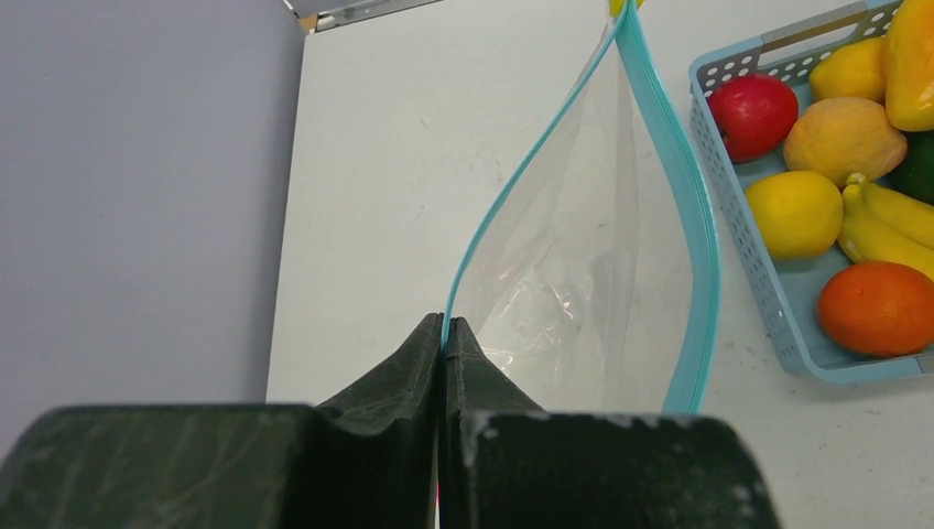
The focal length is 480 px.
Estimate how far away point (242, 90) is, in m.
0.610
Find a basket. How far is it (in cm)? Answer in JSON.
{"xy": [730, 63], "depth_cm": 42.0}
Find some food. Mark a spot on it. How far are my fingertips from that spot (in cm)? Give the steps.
Where the fingertips would meet: pixel (447, 324), depth ≈ 14.9 cm
Food: pixel (753, 104), depth ≈ 41.3 cm
Forward = object depth - fingertip depth = 41.3 - 14.9 = 26.4 cm
Right of the fingertips ≈ 25.8 cm
Down from the fingertips ≈ -16.2 cm
Straight-line distance = √(forward² + right² + down²) = √(26.4² + 25.8² + (-16.2)²) = 40.3 cm
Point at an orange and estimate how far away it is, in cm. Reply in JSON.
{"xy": [877, 297], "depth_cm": 34.7}
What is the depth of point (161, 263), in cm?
47.1
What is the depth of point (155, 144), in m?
0.477
